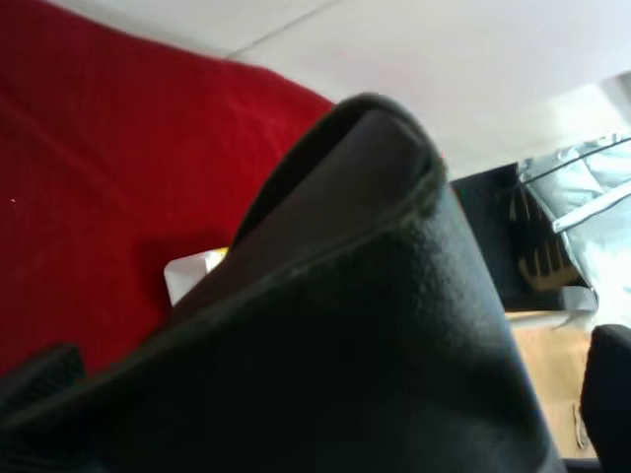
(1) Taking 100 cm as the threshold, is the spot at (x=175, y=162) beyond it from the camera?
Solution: no
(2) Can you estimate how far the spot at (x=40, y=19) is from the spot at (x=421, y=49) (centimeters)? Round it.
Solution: 37 cm
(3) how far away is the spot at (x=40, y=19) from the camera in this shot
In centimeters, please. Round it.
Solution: 36 cm
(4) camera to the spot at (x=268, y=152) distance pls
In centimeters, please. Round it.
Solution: 52 cm
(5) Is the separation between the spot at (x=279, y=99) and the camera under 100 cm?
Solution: yes
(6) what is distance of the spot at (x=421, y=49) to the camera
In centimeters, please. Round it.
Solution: 60 cm
